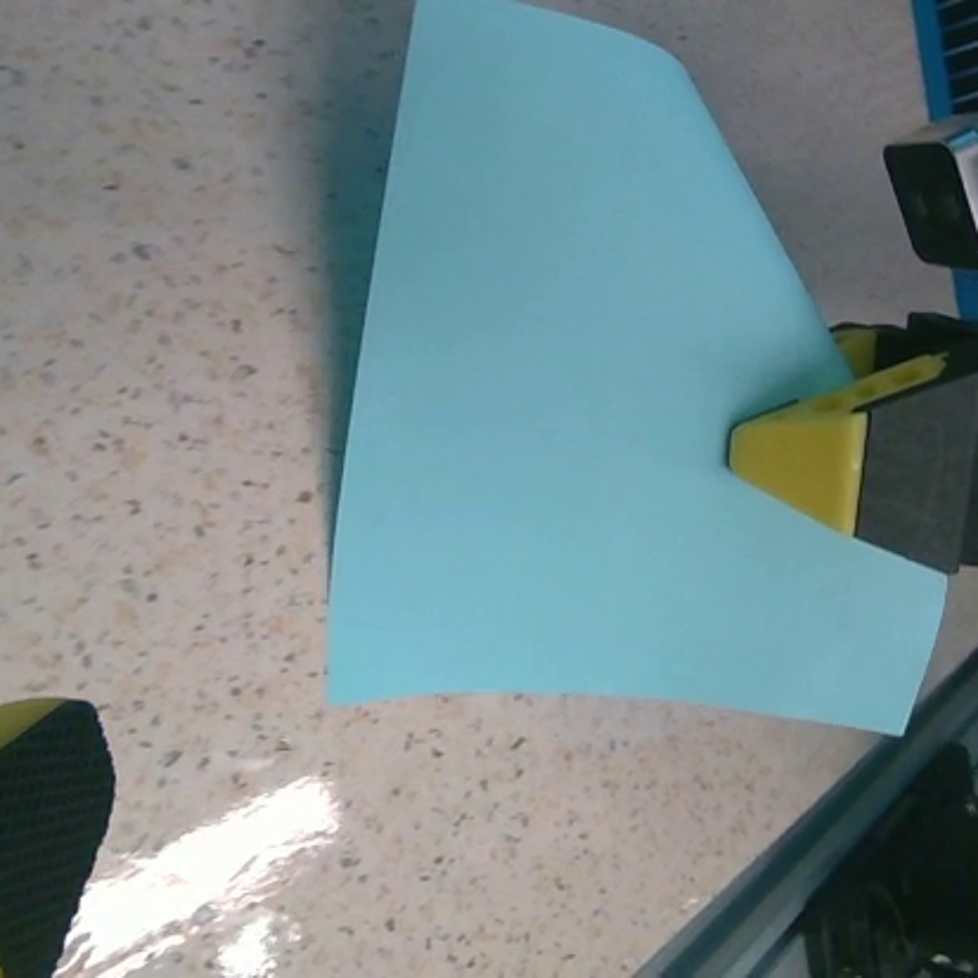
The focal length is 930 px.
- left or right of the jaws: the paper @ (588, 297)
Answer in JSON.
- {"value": "right"}
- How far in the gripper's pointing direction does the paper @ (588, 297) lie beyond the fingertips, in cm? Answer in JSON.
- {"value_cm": 17}
